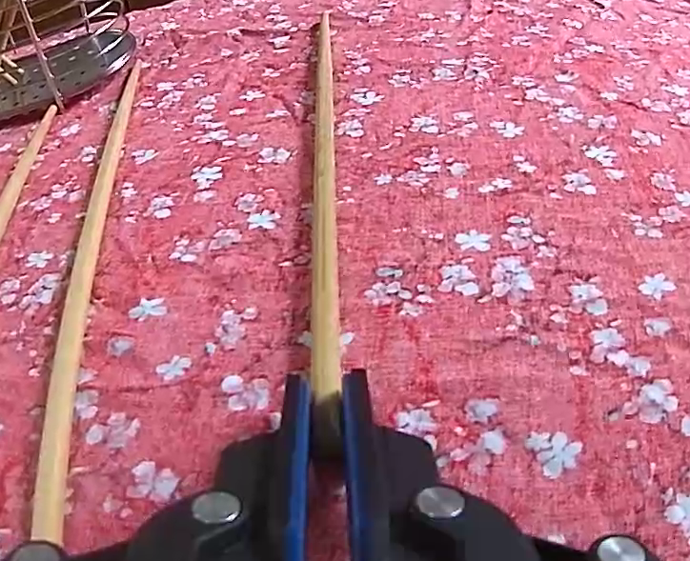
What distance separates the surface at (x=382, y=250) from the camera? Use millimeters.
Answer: 170 mm
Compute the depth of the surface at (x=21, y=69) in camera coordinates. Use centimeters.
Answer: 27.9 cm
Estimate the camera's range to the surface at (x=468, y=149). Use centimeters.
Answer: 20.4 cm
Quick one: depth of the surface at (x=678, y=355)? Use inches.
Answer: 5.2 in
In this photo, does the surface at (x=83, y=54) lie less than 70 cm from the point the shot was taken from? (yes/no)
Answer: Yes
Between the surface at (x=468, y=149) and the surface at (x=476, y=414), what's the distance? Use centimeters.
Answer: 10.9 cm
